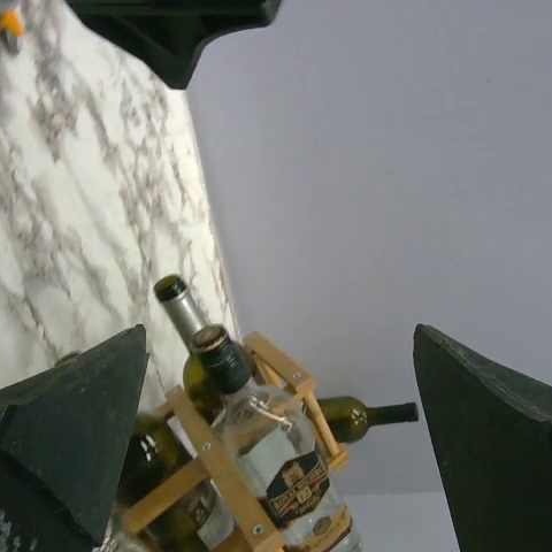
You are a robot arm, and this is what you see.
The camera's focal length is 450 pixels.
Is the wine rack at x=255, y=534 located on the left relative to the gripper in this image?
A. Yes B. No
A

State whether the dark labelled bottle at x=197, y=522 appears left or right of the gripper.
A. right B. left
B

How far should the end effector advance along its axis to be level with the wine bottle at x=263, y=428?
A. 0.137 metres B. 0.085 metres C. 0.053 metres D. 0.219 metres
C

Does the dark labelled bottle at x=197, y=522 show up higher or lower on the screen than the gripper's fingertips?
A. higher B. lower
B

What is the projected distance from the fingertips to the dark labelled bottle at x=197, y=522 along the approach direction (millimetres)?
19 millimetres

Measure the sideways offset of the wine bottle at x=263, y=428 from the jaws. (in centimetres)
1.9 centimetres to the left

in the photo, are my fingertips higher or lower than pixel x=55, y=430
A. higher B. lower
A

